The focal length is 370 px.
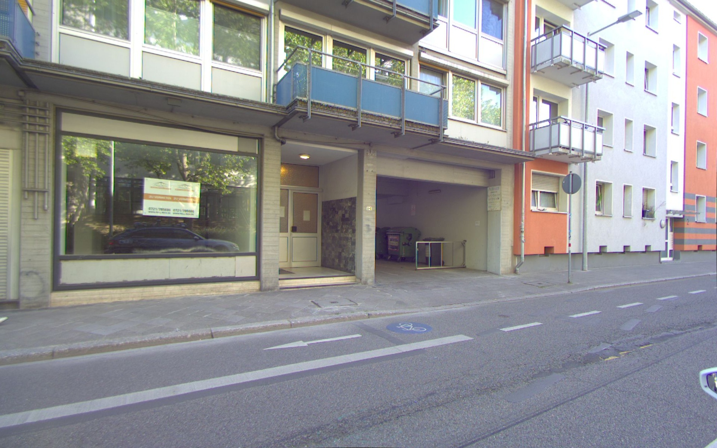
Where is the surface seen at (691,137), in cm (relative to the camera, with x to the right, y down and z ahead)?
(1742, -454, 1938)

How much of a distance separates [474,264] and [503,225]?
69.6 inches

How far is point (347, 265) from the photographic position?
9.91 metres

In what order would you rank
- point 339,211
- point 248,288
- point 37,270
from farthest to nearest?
point 339,211 > point 248,288 > point 37,270

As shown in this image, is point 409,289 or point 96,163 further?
point 96,163

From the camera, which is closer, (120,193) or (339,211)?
(339,211)

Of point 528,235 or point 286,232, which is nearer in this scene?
point 286,232

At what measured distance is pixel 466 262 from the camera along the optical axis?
44.2ft

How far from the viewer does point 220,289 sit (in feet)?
25.6

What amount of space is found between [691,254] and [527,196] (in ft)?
47.7

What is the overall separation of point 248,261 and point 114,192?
14.5m

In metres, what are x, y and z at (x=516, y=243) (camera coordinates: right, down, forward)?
(5.18, 0.54, 12.28)

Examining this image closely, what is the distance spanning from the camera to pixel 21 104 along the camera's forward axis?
608cm

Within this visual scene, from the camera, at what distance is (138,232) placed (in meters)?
19.0

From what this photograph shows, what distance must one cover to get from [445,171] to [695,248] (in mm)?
18251

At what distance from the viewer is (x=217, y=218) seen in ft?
41.8

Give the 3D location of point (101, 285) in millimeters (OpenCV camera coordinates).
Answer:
(-4773, 1034, 6743)

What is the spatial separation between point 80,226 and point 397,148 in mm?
9416

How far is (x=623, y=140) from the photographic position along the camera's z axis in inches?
638

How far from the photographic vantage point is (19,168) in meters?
6.09

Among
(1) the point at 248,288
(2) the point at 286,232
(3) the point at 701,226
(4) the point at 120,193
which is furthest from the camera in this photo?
(3) the point at 701,226

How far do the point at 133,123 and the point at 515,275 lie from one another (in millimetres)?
10784

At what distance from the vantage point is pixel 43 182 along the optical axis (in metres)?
6.27
